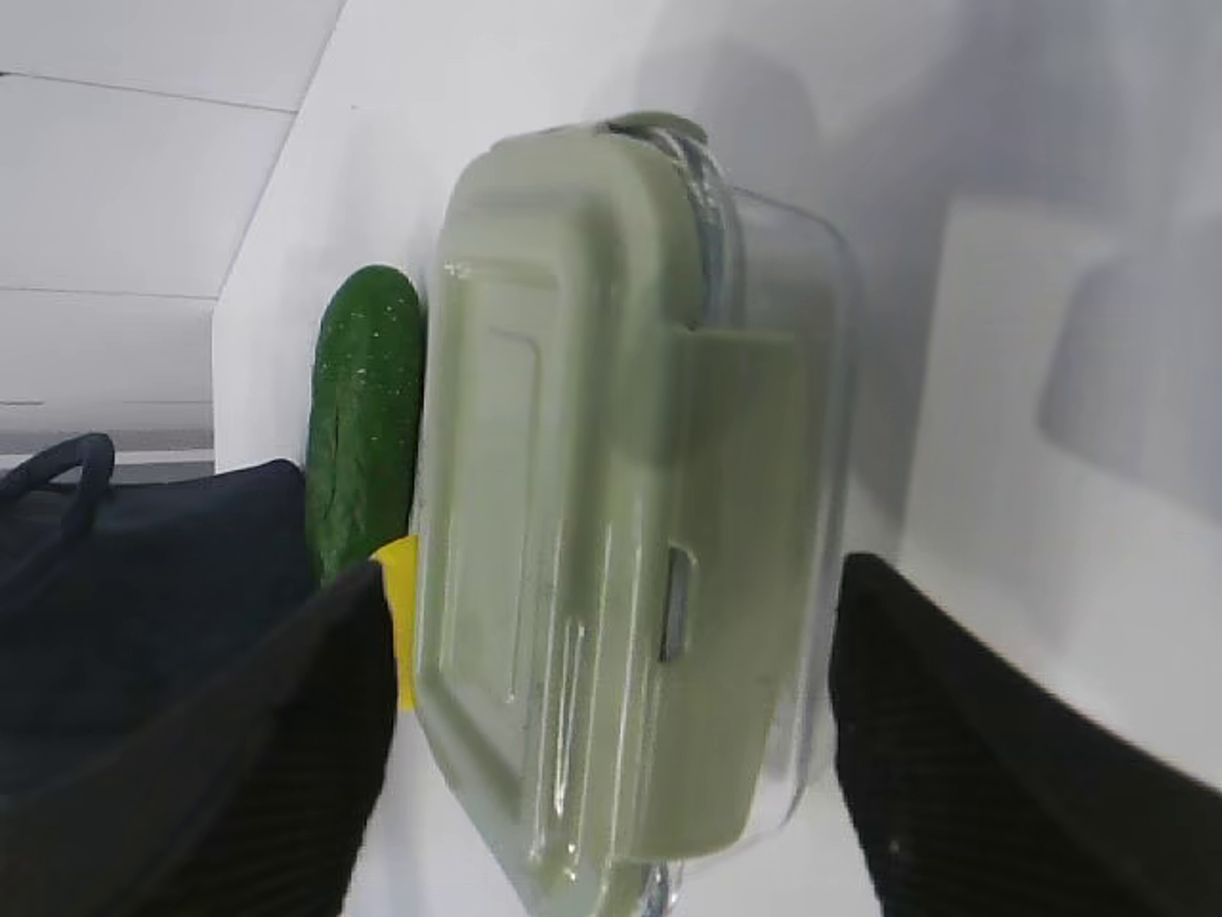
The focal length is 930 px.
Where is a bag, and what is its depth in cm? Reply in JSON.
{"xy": [136, 612], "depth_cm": 44.1}
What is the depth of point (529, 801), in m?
0.166
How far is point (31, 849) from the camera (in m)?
0.062
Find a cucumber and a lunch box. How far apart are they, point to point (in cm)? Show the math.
Cucumber: at (365, 430), depth ≈ 38.6 cm
Lunch box: at (611, 478), depth ≈ 14.6 cm
Gap in the image plane ≈ 10.2 cm
Depth gap = 38.6 - 14.6 = 24.0 cm
Straight-line distance = √(gap in the image plane² + depth gap²) = √(10.2² + 24.0²) = 26.1 cm
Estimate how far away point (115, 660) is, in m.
0.423
